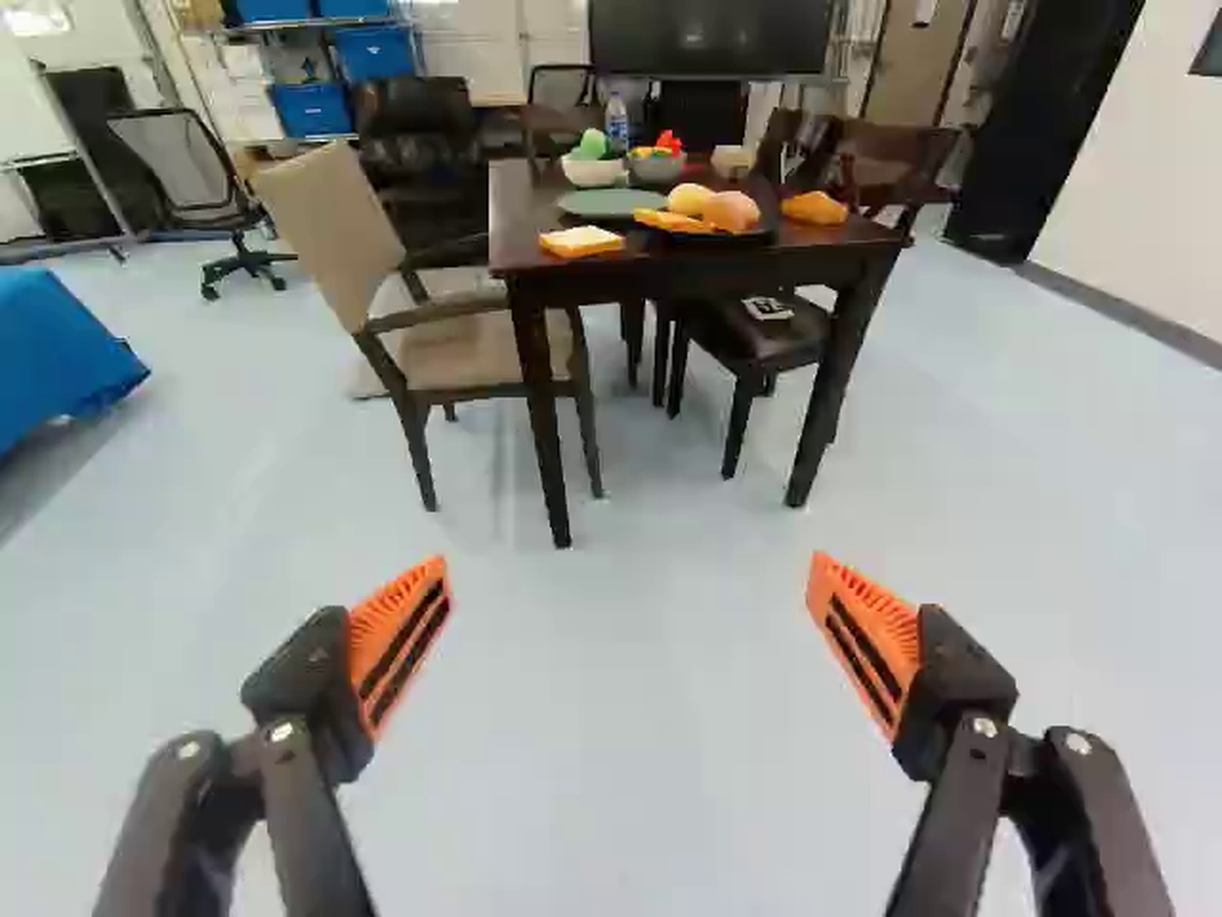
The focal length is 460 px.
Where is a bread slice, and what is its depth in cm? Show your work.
Pixel: (579, 243)
Opposite edges: (542, 247), (623, 237)
Span in the image = √((623 − 542)² + (247 − 237)²) = 82 px
Physical span ≈ 14.2 cm
Depth = focal length × physical span ÷ span in the image = 460 × 14.2 ÷ 82 = 79.7 cm
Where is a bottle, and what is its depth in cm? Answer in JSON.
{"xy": [619, 128], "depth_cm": 126.2}
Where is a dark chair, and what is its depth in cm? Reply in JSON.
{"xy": [779, 339], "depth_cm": 124.1}
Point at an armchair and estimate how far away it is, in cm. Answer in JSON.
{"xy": [468, 358], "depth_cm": 113.4}
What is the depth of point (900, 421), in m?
1.65
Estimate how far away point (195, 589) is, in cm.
110.3
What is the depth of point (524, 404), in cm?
171.2
